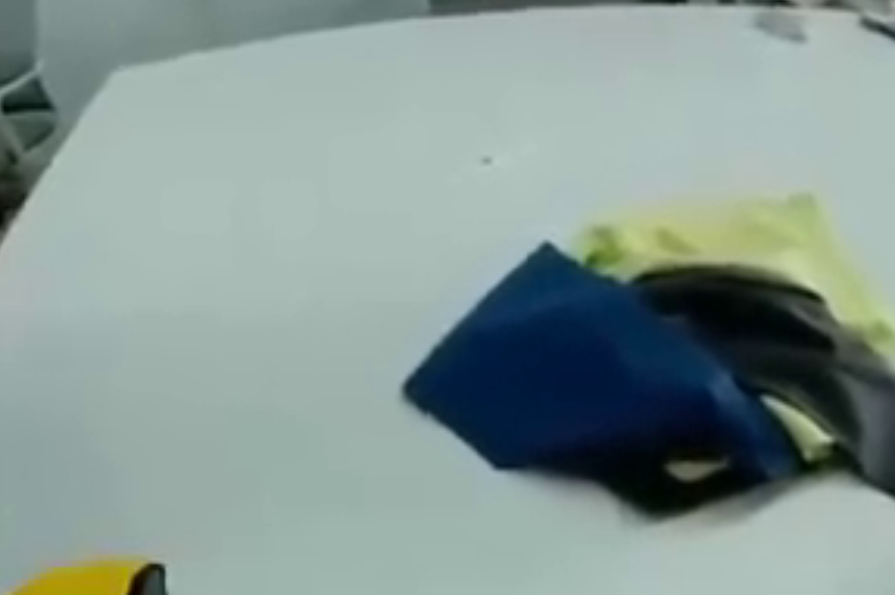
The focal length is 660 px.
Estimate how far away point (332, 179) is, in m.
0.57
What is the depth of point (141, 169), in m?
0.59
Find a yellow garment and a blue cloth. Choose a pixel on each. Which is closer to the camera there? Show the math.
Yellow garment: pixel (787, 238), depth ~ 49.2 cm
Blue cloth: pixel (566, 375), depth ~ 32.2 cm
Comparison: 32.2 < 49.2
Closer to the camera: blue cloth
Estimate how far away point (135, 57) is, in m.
2.20
